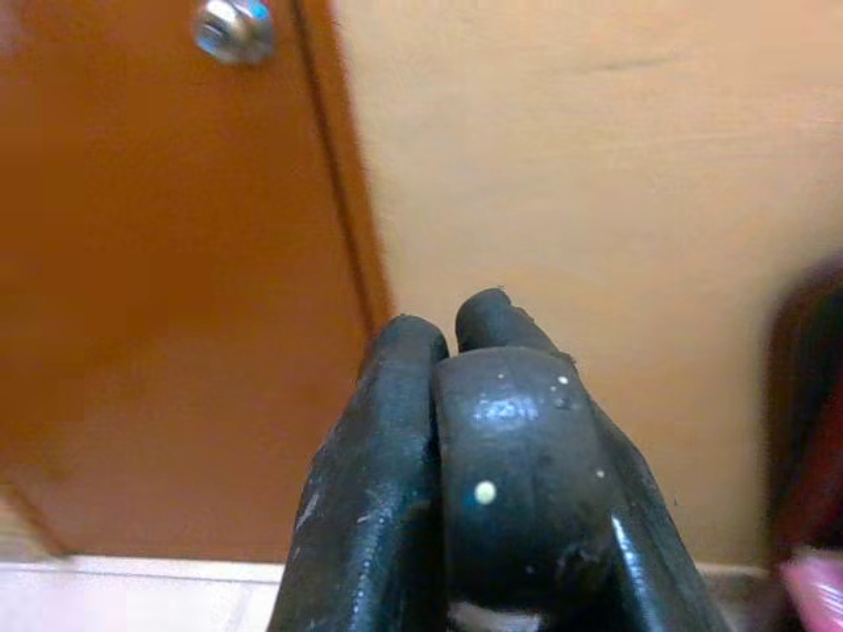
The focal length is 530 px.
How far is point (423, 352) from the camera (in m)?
0.076
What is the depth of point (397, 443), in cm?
5.9
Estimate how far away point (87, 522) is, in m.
0.942
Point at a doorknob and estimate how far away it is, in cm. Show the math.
Location: (235, 28)
Edges: (194, 32), (273, 32)
Apparent size = 273 - 194 = 79 px
Real size ~ 6.8 cm
Distance = focal length * real size / apparent size = 530 * 6.8 / 79 = 45.6 cm
